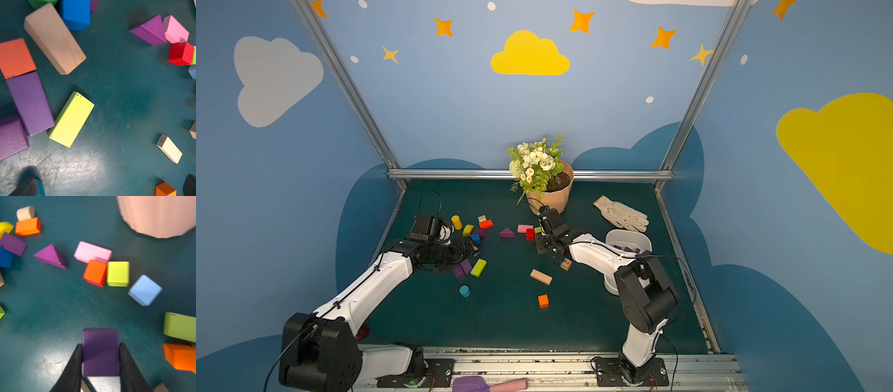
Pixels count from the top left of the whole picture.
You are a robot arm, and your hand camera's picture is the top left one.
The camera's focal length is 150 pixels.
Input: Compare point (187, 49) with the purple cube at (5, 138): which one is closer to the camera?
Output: The purple cube at (5, 138)
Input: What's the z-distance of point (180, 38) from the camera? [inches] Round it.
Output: 10 inches
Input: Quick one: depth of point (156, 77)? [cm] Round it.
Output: 26 centimetres
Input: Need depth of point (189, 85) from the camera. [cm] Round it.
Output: 31 centimetres
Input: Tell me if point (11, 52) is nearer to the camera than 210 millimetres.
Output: Yes
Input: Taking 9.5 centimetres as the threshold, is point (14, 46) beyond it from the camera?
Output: Yes
